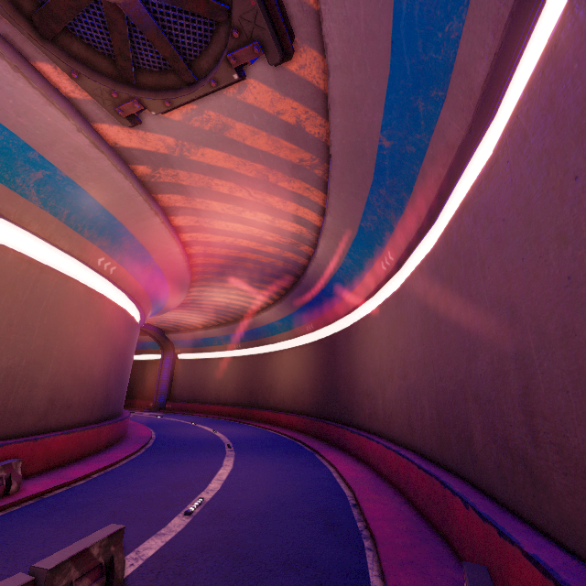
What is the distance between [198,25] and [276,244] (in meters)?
11.9

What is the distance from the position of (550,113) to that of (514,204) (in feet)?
4.63

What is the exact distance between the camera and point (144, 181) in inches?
492

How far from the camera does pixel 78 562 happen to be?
4473 mm

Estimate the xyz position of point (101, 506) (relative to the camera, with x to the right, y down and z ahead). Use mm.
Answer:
(-5519, 6151, 8430)

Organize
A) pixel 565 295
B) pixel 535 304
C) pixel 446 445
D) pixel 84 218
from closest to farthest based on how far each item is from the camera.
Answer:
pixel 565 295
pixel 535 304
pixel 446 445
pixel 84 218

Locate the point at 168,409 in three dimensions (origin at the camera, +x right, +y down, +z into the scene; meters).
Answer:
(-18.45, 17.36, 43.56)

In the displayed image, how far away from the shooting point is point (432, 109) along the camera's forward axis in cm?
668

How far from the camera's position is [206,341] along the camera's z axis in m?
43.2

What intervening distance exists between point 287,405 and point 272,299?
10.6 meters

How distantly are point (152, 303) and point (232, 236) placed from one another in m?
9.47

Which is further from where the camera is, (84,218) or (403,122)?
(84,218)

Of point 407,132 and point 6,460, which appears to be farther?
point 6,460

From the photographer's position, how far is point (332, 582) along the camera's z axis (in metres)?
5.41

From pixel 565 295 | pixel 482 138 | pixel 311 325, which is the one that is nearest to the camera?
pixel 565 295

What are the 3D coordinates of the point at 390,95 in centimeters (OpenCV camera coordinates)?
(242, -489, 727)

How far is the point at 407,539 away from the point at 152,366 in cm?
4922

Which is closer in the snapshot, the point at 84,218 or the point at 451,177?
the point at 451,177

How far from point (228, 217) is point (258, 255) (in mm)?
4619

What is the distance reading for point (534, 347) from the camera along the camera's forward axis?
4527 mm

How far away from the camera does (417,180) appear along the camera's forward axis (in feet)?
28.1

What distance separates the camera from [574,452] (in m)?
3.76

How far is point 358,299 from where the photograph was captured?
57.5 feet
